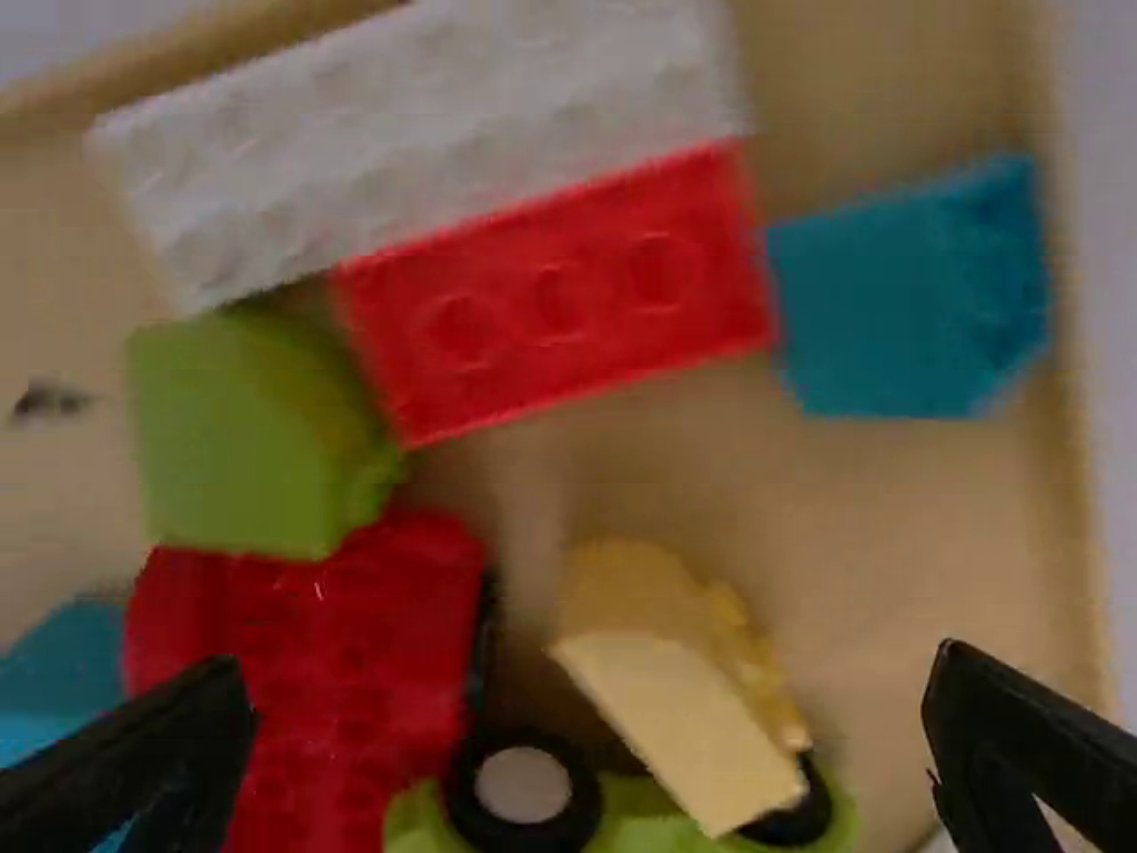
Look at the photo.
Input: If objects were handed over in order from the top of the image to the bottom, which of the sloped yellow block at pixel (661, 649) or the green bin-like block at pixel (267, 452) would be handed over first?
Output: the green bin-like block
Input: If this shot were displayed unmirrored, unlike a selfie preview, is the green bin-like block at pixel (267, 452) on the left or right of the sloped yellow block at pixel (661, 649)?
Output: left
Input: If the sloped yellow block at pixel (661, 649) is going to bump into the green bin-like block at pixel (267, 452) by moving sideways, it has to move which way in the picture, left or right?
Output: left
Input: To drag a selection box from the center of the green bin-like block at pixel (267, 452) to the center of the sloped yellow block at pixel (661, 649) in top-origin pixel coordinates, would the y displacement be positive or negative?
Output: positive
